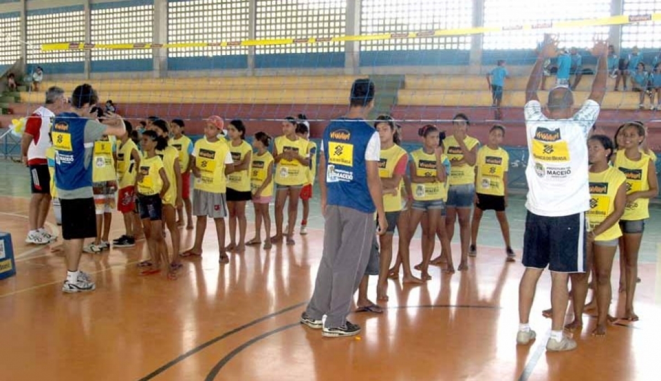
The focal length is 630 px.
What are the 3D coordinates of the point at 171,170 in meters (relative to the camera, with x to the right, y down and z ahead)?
(-1.57, -0.20, 6.23)

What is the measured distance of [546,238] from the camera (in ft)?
13.6

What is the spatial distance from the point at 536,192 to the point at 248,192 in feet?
12.4

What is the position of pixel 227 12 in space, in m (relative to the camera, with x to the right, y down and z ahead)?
(-3.29, -5.70, 20.23)

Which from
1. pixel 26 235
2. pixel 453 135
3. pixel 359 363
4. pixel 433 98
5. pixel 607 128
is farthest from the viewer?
pixel 433 98

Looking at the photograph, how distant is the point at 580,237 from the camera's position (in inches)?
160

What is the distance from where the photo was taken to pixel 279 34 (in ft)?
64.7

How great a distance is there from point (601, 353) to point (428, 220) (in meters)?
2.37

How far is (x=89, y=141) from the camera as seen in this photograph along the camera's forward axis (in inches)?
212

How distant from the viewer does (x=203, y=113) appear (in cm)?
1661

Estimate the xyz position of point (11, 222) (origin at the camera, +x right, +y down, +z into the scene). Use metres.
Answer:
(-4.54, 0.45, 8.99)

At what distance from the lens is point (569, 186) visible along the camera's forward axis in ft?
13.2

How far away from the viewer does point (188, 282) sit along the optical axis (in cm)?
588

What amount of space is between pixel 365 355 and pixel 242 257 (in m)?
3.15

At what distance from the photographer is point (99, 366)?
387 cm

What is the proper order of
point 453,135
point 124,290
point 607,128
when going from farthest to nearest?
point 607,128 > point 453,135 > point 124,290

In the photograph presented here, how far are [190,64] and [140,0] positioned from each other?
3.21 meters

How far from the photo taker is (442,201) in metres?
6.27

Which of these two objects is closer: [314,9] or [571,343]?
[571,343]

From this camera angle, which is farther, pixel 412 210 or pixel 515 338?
pixel 412 210

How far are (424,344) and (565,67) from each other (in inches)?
398

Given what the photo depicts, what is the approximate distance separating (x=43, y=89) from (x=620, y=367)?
2109 cm

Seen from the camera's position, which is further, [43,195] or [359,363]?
[43,195]
